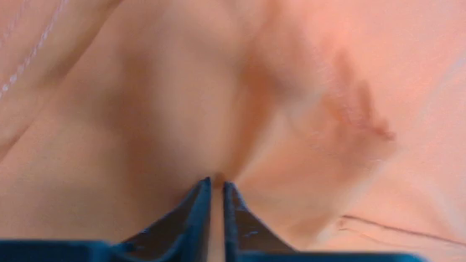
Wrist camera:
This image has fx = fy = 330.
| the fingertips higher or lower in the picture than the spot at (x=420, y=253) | higher |
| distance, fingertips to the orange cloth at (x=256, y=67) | 2.2 in |
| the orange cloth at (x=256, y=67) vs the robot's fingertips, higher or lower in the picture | higher |
